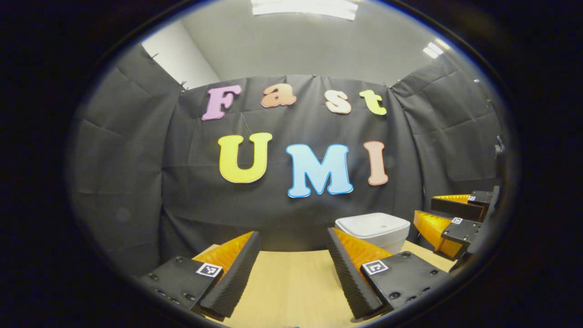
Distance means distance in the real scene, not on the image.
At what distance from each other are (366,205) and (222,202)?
3.089 feet

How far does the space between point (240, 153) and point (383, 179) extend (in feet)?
3.311

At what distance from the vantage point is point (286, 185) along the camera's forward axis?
858mm

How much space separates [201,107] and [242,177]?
76.7 cm

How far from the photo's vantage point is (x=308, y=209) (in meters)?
0.826

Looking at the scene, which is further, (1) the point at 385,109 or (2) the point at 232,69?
(2) the point at 232,69

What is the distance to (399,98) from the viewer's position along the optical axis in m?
1.034

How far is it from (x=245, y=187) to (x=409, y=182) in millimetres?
1197

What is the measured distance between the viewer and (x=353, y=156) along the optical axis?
3.005 ft

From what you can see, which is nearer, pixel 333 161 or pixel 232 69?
pixel 333 161

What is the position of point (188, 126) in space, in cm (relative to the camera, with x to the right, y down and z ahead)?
(-79.6, -36.8, 89.6)

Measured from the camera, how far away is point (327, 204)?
2.736 ft

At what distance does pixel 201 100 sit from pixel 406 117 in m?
1.863

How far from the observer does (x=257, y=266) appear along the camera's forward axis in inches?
21.90

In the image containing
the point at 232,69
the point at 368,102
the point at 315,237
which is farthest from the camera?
the point at 232,69

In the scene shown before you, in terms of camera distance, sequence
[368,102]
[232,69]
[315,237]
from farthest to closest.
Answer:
1. [232,69]
2. [368,102]
3. [315,237]

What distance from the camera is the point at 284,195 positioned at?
844 mm

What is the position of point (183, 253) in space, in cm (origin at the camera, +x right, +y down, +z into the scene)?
(-86.3, 79.1, 73.0)

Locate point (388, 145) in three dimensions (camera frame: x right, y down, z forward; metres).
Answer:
(0.799, -0.209, 0.973)

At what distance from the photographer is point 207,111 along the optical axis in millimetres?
930

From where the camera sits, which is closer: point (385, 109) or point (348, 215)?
point (348, 215)

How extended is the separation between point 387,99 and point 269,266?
1806 millimetres

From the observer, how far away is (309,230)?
803 millimetres
